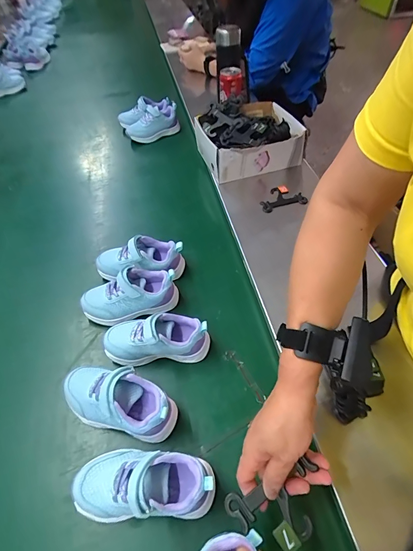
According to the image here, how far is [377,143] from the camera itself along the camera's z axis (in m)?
0.257

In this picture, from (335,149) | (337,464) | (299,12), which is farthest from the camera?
(335,149)

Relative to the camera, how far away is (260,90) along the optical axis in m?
1.104

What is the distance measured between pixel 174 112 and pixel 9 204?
0.543m

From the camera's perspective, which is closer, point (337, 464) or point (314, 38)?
point (337, 464)

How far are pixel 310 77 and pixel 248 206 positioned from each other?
0.717 m

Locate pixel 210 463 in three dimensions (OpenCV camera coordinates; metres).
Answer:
(0.005, 0.238, 0.396)

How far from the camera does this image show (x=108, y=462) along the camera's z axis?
0.371m

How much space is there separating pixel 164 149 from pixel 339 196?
739 millimetres

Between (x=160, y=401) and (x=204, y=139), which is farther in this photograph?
(x=204, y=139)

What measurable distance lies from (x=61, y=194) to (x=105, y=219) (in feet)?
0.779

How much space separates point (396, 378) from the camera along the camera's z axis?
442 millimetres

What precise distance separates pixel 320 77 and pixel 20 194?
1.133 metres

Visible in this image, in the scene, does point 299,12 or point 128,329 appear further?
point 299,12

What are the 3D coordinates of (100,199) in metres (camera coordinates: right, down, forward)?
(-0.259, -0.184, 0.760)

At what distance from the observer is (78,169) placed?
0.869 metres

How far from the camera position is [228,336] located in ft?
1.678

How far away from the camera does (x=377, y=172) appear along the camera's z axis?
29.3 cm

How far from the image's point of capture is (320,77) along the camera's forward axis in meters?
1.193

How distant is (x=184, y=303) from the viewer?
55.6cm

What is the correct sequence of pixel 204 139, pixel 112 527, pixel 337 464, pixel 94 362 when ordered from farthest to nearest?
pixel 204 139, pixel 94 362, pixel 337 464, pixel 112 527

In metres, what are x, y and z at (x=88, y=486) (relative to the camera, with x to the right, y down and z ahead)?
(-0.134, 0.239, 0.354)

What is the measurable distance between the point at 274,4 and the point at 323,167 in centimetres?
131.2
